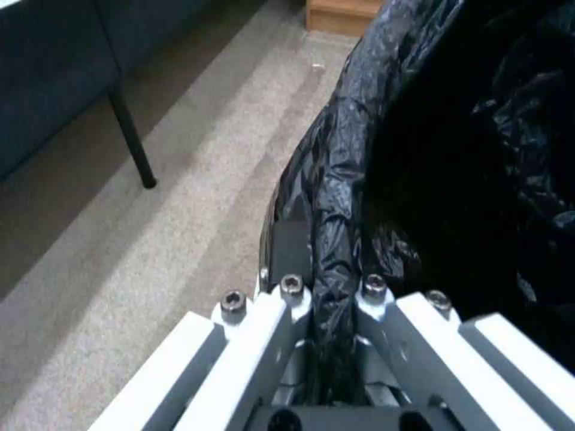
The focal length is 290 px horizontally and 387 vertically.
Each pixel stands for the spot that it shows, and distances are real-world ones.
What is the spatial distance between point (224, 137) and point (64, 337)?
1.401ft

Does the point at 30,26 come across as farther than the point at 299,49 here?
No

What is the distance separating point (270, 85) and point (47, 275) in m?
0.60

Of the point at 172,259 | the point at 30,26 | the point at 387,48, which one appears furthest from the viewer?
the point at 172,259

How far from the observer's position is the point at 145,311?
46.8 cm

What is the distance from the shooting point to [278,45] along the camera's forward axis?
953 mm

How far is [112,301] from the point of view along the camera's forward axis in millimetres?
478

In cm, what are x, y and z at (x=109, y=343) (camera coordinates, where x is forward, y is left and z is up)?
(44.0, 26.9, -14.6)

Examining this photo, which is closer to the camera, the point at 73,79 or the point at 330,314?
the point at 330,314

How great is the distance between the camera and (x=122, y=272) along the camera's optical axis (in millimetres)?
508

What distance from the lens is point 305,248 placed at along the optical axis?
0.10 metres

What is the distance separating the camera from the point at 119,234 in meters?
0.55

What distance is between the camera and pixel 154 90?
0.83 meters

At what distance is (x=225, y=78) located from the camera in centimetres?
85.2

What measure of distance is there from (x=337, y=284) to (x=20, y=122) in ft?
1.51

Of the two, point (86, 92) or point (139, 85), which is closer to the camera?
point (86, 92)

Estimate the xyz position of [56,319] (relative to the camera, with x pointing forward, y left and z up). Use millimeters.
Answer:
(463, 369, -125)

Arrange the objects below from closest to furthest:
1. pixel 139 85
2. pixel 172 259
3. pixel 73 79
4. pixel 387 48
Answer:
pixel 387 48 → pixel 73 79 → pixel 172 259 → pixel 139 85

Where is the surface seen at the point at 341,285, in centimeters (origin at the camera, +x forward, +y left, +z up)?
(9.2, -1.7, -1.6)

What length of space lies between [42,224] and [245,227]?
0.40m

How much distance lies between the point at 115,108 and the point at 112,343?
0.31 meters

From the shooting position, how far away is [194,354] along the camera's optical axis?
0.07m

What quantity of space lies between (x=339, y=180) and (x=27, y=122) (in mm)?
452
